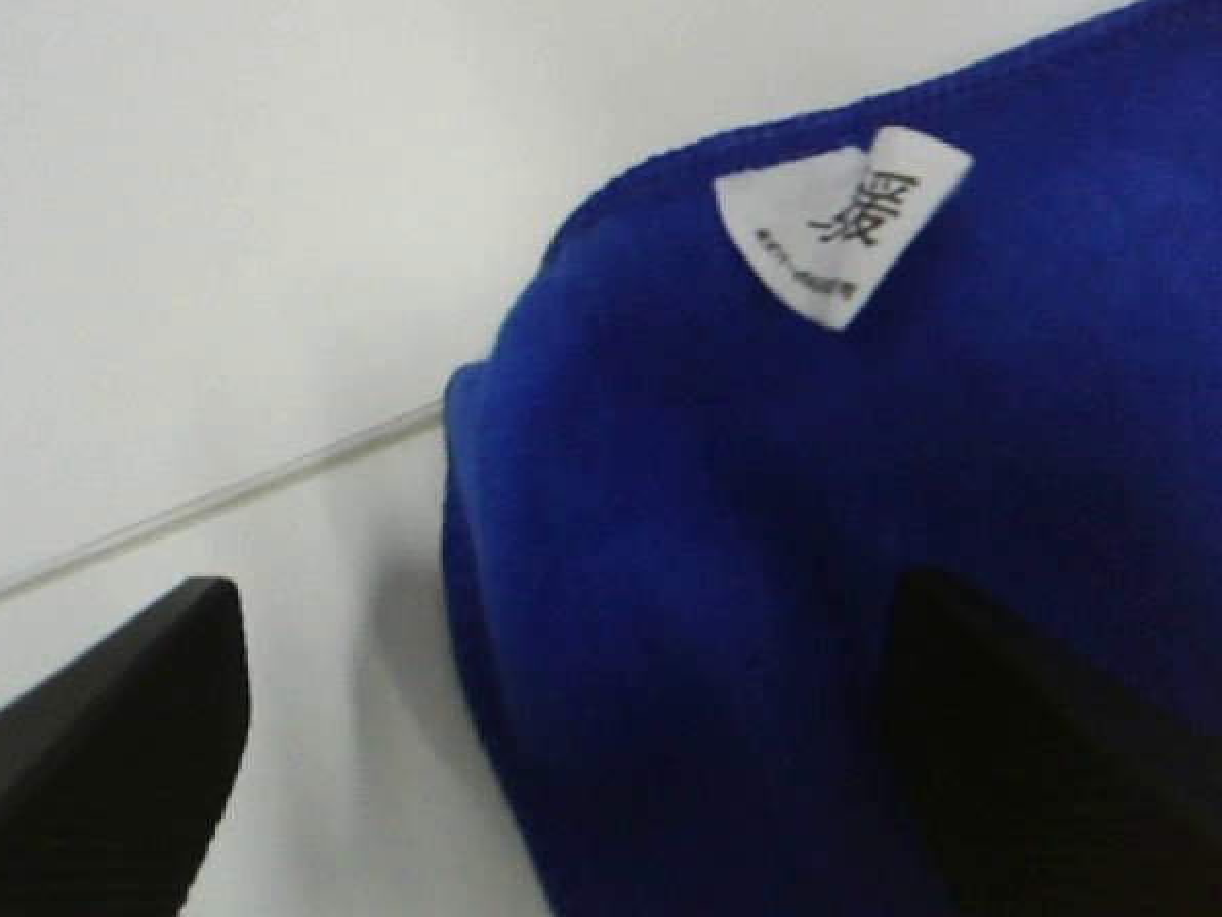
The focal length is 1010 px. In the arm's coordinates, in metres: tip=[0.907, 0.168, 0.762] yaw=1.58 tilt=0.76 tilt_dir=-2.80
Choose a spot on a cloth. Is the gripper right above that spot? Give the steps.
Cloth: at (771, 589)
Where the gripper would land: (587, 654)
Error right in the picture: about 0.024 m
Error up in the picture: about 0.009 m
Picture right, in the arm's axes = (cos(yaw), sin(yaw)) = (cos(1.58), sin(1.58)) = (-0.009, 1.000)
Picture up, in the arm's axes = (-sin(yaw), cos(yaw)) = (-1.000, -0.009)
Move = error right * picture right + error up * picture up = 0.024 * (-0.009, 1.000) + 0.009 * (-1.000, -0.009) = (-0.009, 0.024) m
Goal = tip + move = (0.907, 0.168) + (-0.009, 0.024) = (0.898, 0.192) m
Length of the move = sqrt((-0.009)^2 + 0.024^2) = 0.026 m
Lined up (within 0.02 m)? 0.026 >= 0.02, so no
